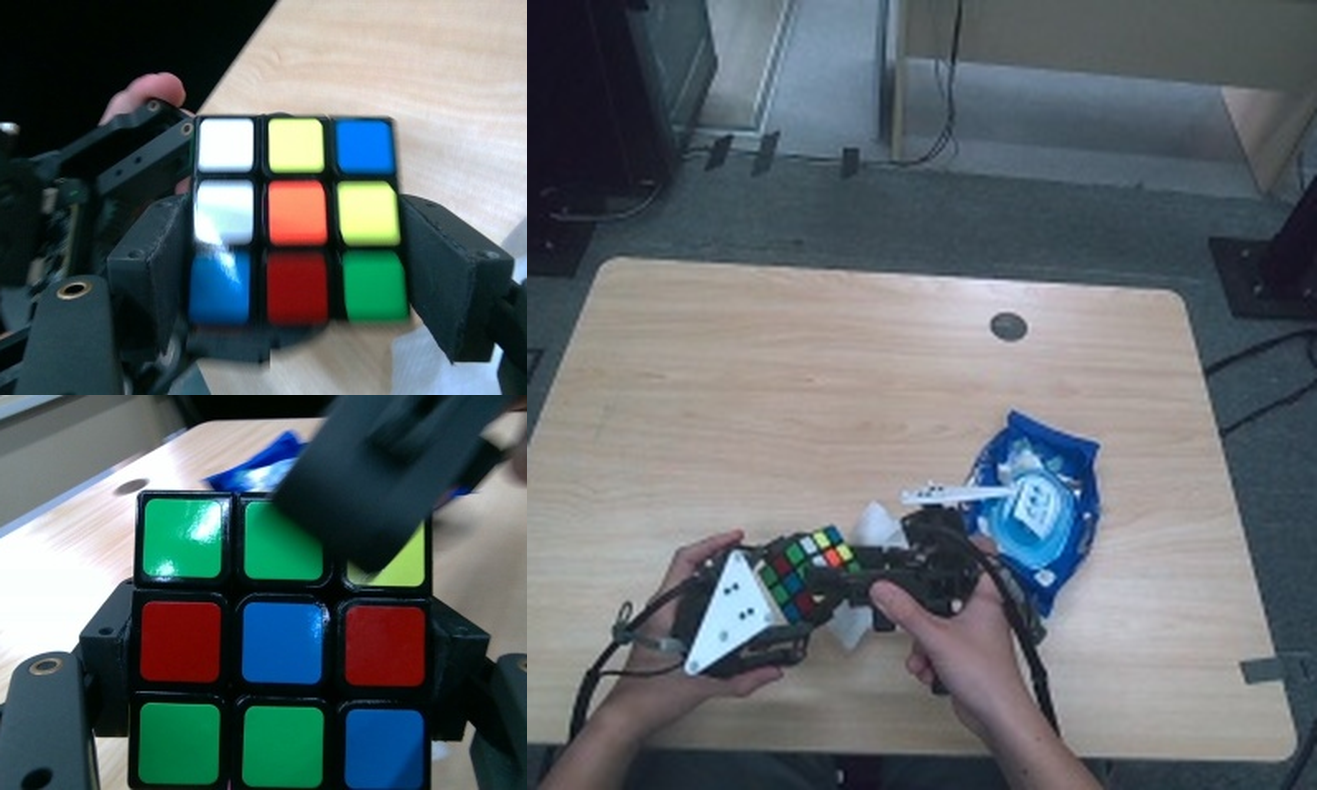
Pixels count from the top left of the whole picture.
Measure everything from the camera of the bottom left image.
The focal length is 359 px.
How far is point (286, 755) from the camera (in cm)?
7.0
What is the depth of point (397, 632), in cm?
6.9
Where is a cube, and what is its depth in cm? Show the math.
Position in the image: (280, 642)
Endpoints: (243, 643), (321, 643)
Apparent size = 321 − 243 = 78 px
Real size ≈ 1.5 cm
Distance from the camera = focal length × real size ÷ apparent size = 359 × 1.5 ÷ 78 = 6.9 cm
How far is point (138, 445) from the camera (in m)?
1.744
